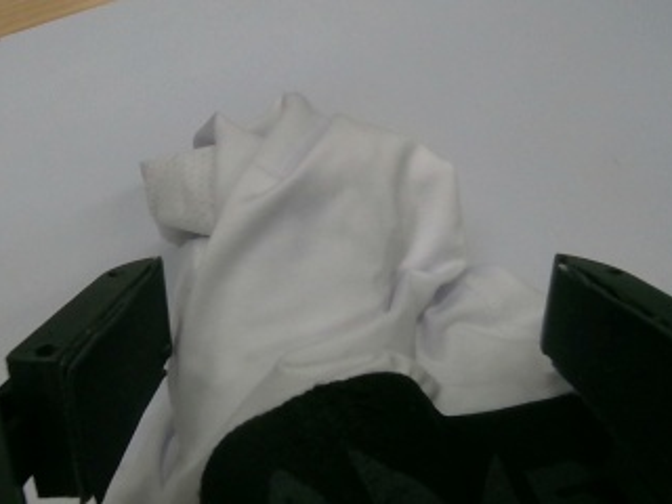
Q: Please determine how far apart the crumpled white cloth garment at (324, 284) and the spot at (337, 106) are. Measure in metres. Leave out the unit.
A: 0.139
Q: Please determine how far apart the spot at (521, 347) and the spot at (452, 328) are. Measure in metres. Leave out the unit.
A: 0.017
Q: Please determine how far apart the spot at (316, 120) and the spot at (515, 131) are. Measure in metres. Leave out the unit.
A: 0.128
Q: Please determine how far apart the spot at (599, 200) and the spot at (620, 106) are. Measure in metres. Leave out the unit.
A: 0.068
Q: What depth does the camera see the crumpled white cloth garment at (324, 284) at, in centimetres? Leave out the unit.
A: 8.7
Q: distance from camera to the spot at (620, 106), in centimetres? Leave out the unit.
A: 22.8
